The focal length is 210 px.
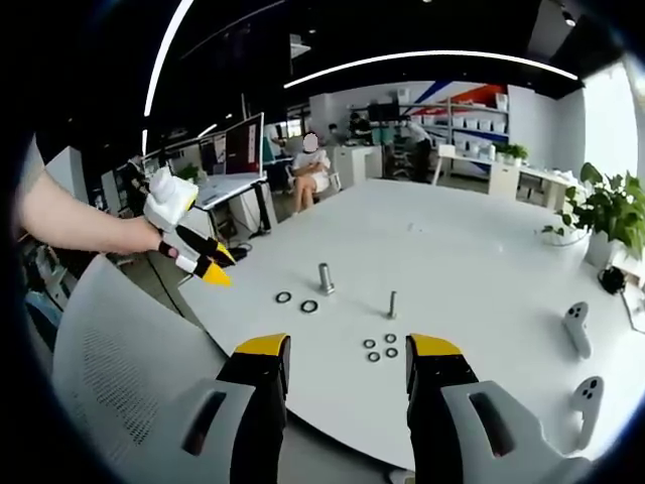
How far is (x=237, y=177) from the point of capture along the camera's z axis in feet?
2.616

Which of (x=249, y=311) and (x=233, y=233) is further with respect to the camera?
(x=233, y=233)

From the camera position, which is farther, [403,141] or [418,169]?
[403,141]

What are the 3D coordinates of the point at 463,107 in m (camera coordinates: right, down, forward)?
(3.006, -3.296, 3.747)

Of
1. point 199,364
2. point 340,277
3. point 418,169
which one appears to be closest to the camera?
point 199,364

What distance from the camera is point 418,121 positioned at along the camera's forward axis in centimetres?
455.5

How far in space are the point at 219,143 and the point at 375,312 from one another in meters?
5.664

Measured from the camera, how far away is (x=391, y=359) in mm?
270

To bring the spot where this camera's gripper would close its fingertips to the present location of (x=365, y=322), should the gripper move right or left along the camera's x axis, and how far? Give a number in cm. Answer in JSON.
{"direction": "right", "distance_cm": 3.3}

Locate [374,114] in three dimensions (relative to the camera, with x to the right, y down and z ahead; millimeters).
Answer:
(711, -2588, 3692)

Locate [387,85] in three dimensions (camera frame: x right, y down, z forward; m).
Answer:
(1.304, -4.255, 4.487)

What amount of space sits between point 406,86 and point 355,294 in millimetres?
6012

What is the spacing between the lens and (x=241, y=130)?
719 mm

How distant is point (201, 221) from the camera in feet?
5.541

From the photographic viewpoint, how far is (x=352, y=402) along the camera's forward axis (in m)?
0.217

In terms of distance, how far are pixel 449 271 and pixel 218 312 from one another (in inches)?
19.96

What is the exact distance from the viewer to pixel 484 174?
158.99 inches

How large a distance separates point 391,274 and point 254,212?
6.899 feet

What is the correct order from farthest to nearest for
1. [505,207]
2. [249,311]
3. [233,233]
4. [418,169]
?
[418,169]
[233,233]
[505,207]
[249,311]

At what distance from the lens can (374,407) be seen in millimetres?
207

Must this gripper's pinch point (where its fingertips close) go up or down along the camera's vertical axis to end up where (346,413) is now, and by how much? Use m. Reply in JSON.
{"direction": "down", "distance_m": 0.157}

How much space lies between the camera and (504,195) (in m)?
2.129

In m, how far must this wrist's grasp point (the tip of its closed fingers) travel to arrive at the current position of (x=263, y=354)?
0.065

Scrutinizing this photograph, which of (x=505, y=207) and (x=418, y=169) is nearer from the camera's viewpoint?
(x=505, y=207)

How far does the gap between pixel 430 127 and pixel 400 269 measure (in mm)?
5408

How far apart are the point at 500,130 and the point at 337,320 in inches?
218.54

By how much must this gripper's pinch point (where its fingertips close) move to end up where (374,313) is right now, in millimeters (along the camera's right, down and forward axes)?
(51, 66, 228)
